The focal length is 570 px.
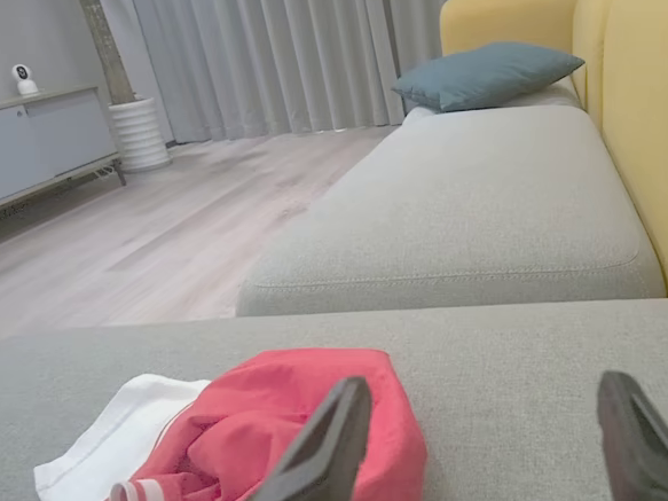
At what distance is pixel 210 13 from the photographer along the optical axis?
412.5cm

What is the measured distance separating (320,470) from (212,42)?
4.388 meters

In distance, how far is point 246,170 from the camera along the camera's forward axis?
3.260 metres

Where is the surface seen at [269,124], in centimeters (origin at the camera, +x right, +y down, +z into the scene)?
(-40.4, -84.1, 426.5)

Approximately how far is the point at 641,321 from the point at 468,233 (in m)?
0.341

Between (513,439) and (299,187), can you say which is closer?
(513,439)

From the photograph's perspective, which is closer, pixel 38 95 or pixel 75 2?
pixel 38 95

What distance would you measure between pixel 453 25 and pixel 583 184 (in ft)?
7.304

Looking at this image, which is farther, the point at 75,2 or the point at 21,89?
the point at 75,2

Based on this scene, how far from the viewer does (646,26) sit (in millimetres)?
865

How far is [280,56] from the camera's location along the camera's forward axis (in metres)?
4.078

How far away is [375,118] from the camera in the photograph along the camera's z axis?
3.999 m

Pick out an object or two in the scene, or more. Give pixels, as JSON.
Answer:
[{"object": "garment", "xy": [224, 498]}]

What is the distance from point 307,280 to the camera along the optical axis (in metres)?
0.759

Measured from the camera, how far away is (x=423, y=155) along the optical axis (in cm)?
115.6

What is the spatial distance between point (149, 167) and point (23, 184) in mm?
910

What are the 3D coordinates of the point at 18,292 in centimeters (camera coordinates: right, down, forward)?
(-97.0, 14.8, 204.5)

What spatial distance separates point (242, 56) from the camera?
4.159 meters
